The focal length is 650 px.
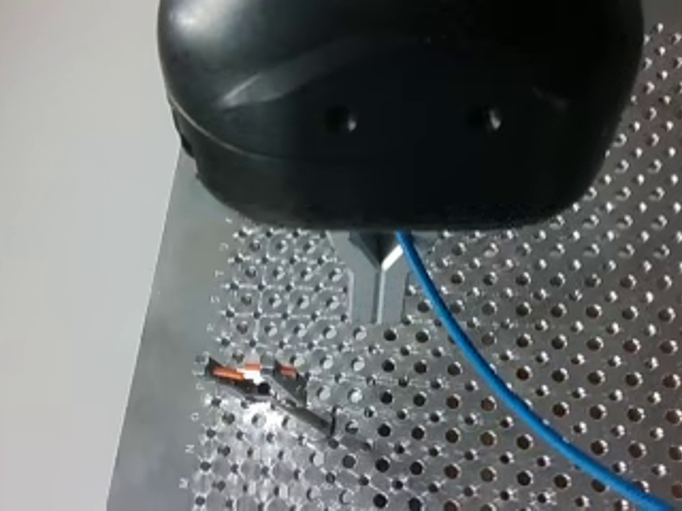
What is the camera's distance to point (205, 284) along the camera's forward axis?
452mm

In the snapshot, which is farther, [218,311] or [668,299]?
[218,311]

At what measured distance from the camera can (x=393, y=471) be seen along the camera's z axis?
1.255 feet

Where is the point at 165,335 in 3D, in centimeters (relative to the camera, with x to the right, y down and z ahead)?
(-12.1, 5.5, 44.2)

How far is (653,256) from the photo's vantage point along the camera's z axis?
1.321 feet

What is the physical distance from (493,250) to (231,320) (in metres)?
0.181

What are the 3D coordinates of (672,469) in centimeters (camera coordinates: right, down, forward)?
(18.0, 11.7, 35.6)

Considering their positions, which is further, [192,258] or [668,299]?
[192,258]

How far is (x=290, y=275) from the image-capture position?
1.451 ft

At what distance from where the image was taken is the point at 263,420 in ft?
1.343

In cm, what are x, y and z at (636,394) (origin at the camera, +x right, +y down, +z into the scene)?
(16.8, 8.0, 37.4)

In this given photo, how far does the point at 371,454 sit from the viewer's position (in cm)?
38.9

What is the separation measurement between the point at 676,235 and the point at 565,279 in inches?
2.83

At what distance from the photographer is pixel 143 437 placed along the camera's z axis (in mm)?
416

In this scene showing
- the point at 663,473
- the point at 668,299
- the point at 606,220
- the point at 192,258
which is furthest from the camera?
the point at 192,258

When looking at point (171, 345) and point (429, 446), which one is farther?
point (171, 345)

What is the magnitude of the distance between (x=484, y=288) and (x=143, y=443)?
0.241m

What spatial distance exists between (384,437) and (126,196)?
317mm

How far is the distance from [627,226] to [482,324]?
0.361 feet

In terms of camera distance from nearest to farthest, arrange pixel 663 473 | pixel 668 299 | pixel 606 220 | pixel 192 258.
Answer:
pixel 663 473, pixel 668 299, pixel 606 220, pixel 192 258

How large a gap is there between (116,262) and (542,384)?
1.157 feet

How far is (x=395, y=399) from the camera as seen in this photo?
398mm

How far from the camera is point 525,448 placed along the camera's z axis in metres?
0.377
